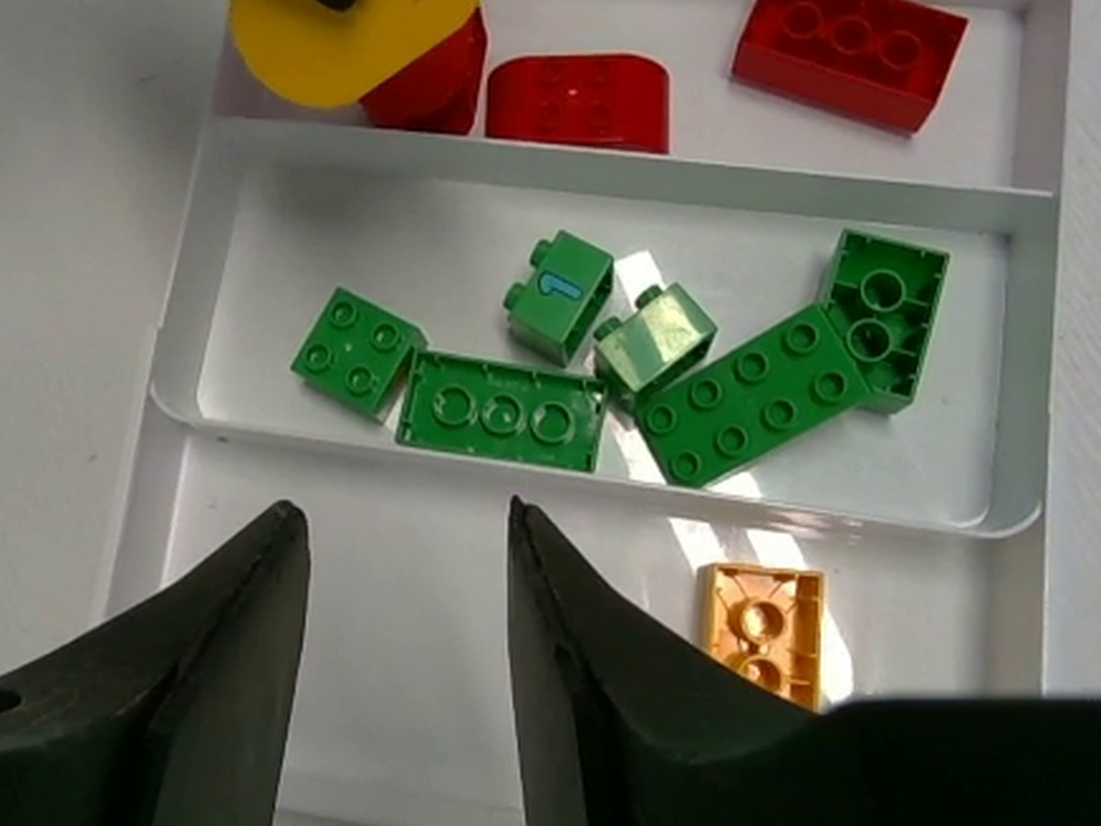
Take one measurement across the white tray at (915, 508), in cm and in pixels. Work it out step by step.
Physical size ≈ 26.7 cm
Edges: (152, 376), (1047, 418)
Size in pixels = √((1047 − 152)² + (418 − 376)²) = 896 px
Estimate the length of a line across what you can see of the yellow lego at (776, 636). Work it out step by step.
Physical size ≈ 3.2 cm
Edges: (705, 633), (819, 638)
Size in pixels = √((819 − 705)² + (638 − 633)²) = 114 px
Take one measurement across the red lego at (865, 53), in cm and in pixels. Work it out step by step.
Physical size ≈ 6.4 cm
Edges: (751, 15), (945, 80)
Size in pixels = √((945 − 751)² + (80 − 15)²) = 205 px
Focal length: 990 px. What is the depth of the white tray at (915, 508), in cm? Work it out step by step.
Depth = focal length × physical size / size in pixels = 990 × 26.7 / 896 = 29.5 cm
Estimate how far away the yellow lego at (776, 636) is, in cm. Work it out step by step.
Depth = focal length × physical size / size in pixels = 990 × 3.2 / 114 = 27.8 cm
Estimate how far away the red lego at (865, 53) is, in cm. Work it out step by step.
Depth = focal length × physical size / size in pixels = 990 × 6.4 / 205 = 30.9 cm
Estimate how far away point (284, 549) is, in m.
0.126
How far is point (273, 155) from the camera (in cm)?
34.9
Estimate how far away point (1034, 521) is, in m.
0.267
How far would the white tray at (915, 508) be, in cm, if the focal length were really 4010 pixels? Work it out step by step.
Depth = focal length × physical size / size in pixels = 4010 × 26.7 / 896 = 119.5 cm
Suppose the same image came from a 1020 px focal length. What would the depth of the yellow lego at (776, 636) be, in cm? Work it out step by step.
Depth = focal length × physical size / size in pixels = 1020 × 3.2 / 114 = 28.6 cm
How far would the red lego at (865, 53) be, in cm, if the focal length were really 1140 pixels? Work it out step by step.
Depth = focal length × physical size / size in pixels = 1140 × 6.4 / 205 = 35.6 cm
